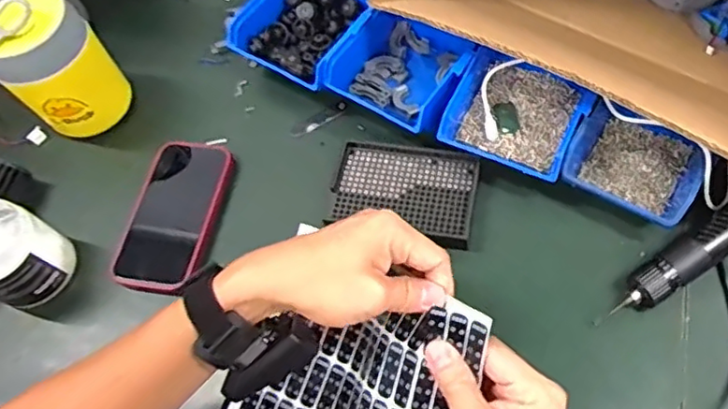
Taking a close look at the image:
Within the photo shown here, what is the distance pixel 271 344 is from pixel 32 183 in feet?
1.204

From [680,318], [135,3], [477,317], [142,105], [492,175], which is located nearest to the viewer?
[477,317]

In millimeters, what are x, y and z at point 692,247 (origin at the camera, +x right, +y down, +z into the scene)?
(276, 36, 482)

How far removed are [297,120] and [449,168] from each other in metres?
0.179

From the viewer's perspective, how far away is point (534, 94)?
0.587m

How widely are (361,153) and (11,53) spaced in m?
0.329

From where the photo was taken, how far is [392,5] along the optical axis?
576 mm

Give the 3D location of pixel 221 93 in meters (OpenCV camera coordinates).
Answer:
(-0.154, -0.123, 0.693)

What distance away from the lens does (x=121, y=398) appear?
417 millimetres

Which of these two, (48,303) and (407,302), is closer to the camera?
(407,302)

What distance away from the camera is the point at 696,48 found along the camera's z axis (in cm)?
55.5

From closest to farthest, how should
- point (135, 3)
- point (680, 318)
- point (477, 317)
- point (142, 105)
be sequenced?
point (477, 317)
point (680, 318)
point (142, 105)
point (135, 3)

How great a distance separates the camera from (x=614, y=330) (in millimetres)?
486

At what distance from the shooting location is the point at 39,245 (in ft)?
1.893

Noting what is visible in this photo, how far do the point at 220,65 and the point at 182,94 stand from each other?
0.054 metres

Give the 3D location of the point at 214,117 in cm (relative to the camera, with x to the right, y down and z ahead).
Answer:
(-15.7, -9.4, 67.7)

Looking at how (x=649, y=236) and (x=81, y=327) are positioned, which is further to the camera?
(x=81, y=327)

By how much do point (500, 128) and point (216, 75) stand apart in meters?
0.331

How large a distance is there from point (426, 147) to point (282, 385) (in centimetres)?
25.5

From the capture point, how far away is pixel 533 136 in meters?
0.575

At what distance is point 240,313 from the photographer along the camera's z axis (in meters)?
0.412

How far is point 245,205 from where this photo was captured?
63.2cm

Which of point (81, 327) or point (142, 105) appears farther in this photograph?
point (142, 105)
